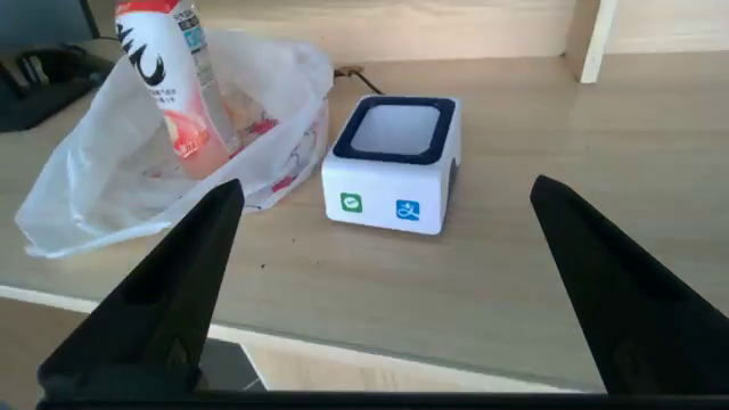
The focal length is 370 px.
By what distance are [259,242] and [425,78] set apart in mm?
361

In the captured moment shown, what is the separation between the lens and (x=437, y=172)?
26.6cm

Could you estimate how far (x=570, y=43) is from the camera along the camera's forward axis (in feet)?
1.671

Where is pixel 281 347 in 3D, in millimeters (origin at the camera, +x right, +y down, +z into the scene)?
(-55, 97, 258)

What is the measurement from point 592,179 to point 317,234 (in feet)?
0.811

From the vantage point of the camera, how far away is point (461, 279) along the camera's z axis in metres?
0.266

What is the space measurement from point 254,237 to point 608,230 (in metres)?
0.276

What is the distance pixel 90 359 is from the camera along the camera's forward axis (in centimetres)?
6.1

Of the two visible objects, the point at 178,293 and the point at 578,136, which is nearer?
the point at 178,293

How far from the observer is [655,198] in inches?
12.01

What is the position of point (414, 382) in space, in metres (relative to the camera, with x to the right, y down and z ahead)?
(0.034, 0.116, 0.248)

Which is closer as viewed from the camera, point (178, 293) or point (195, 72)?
point (178, 293)

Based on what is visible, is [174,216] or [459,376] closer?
[459,376]

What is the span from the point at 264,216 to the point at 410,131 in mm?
150

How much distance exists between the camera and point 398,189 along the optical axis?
0.281 m

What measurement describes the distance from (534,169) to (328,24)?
0.425m

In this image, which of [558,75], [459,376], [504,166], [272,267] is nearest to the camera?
[459,376]

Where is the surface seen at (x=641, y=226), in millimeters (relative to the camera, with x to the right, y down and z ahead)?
(214, 15, 285)

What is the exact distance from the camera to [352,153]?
0.980ft

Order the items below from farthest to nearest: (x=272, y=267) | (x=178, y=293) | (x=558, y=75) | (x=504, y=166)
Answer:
1. (x=558, y=75)
2. (x=504, y=166)
3. (x=272, y=267)
4. (x=178, y=293)

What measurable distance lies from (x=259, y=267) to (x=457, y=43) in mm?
469

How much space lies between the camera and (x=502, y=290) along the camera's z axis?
25.6cm

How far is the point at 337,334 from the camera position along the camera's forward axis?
0.245 metres
